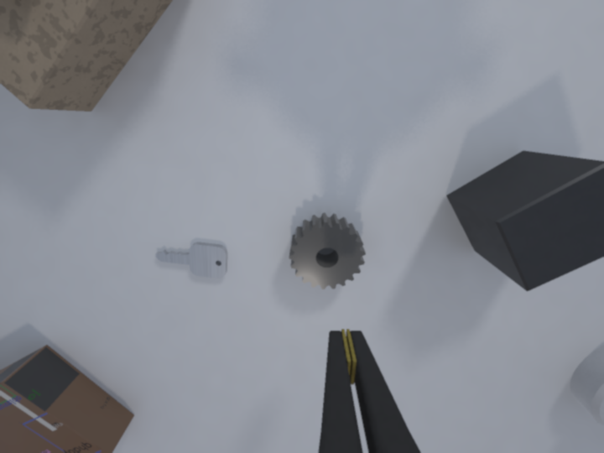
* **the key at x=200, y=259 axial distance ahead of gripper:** 53mm
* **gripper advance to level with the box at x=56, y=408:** 32mm
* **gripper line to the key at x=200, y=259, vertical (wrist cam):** 14mm up
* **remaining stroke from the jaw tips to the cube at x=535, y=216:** 10mm
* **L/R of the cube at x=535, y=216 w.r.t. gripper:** right
